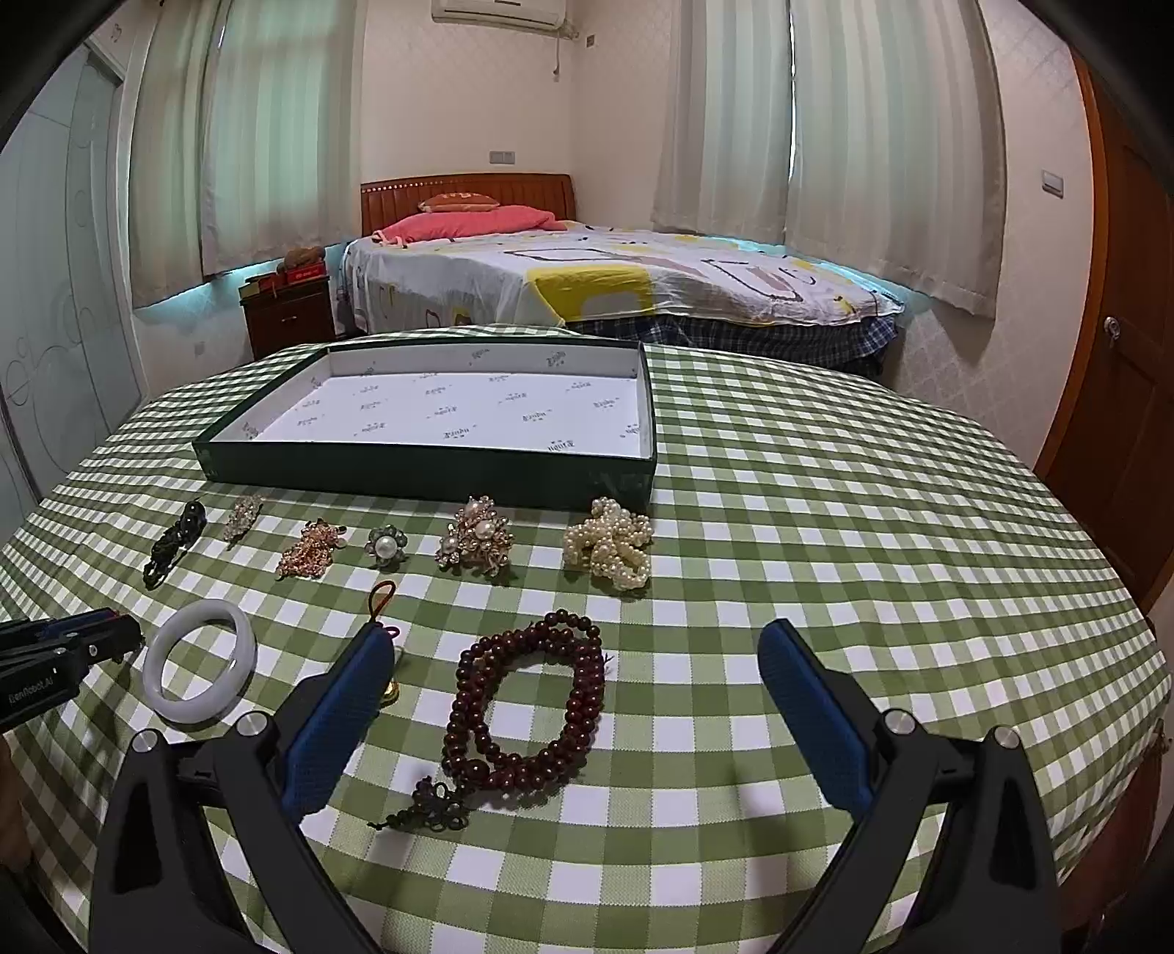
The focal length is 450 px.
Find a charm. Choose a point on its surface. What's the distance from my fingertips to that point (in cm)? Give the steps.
Where the fingertips would meet: at (575, 627), depth: about 12.9 cm
Charm: at (478, 538), depth: about 20.3 cm
Forward = object depth - fingertip depth = 20.3 - 12.9 = 7.4 cm
Right of the fingertips: about -4.4 cm
Down from the fingertips: about -2.1 cm
Straight-line distance = sqrt(forward^2 + right^2 + down^2) = sqrt(7.4^2 + (-4.4)^2 + (-2.1)^2) = 8.9 cm
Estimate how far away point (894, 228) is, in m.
1.016
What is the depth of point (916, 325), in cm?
117.6
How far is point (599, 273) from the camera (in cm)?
62.2
